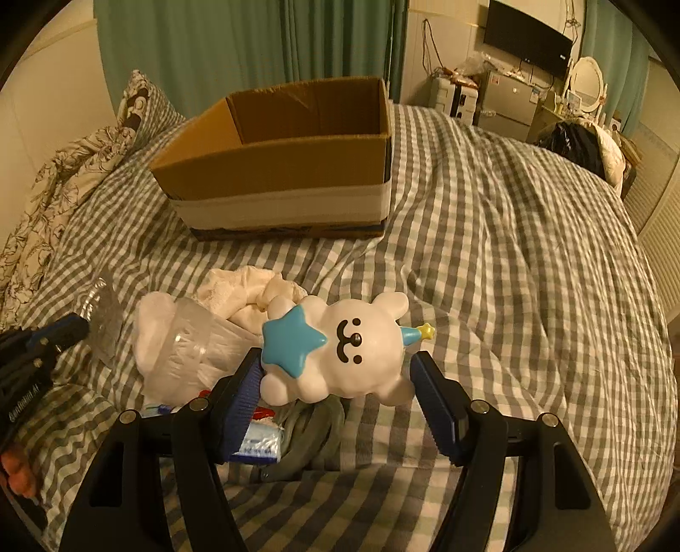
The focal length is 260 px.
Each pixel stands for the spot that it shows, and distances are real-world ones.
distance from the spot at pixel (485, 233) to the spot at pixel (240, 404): 29 centimeters
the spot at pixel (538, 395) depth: 16 centimeters
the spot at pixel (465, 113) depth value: 126 centimeters
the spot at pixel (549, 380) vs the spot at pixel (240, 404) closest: The spot at pixel (240, 404)
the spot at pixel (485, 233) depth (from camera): 26 centimeters
